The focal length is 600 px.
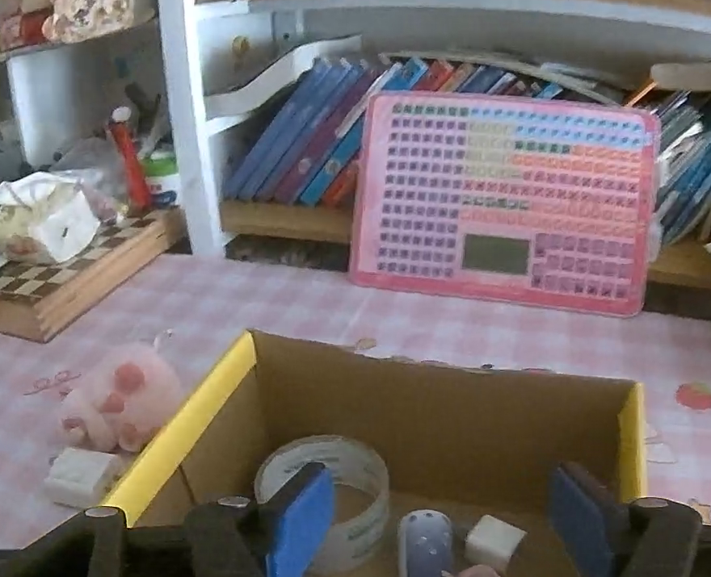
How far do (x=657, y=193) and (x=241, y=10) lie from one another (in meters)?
0.565

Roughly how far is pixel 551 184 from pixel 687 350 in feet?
0.716

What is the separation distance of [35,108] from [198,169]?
445 millimetres

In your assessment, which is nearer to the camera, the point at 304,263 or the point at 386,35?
the point at 304,263

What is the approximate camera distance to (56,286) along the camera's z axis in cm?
62.3

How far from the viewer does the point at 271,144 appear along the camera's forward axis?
76.8 cm

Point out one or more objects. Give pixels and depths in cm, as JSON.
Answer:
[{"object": "blue-and-white tube", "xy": [428, 570], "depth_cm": 30.3}, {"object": "chessboard case", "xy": [73, 271], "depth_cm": 65.5}, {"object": "pink plush", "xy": [117, 404], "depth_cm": 42.4}, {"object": "white cube", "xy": [494, 537], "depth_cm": 32.3}, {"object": "yellow-rimmed cardboard box", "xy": [634, 441], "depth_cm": 26.4}, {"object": "small white box", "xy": [81, 477], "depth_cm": 39.1}]

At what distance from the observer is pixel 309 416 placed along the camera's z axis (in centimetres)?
38.8

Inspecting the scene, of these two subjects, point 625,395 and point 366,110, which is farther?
point 366,110

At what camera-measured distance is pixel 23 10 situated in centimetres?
78.2

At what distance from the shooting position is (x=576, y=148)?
581mm

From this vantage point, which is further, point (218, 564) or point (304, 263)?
point (304, 263)

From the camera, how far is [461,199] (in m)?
0.625

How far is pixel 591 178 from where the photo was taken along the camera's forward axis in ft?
1.897

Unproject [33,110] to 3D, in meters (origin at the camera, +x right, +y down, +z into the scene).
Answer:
(-0.563, -0.310, 0.907)

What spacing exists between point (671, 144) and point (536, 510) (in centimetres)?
43.9

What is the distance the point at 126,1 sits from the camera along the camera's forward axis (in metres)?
0.656

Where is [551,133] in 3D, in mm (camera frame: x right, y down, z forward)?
(199, -164, 589)
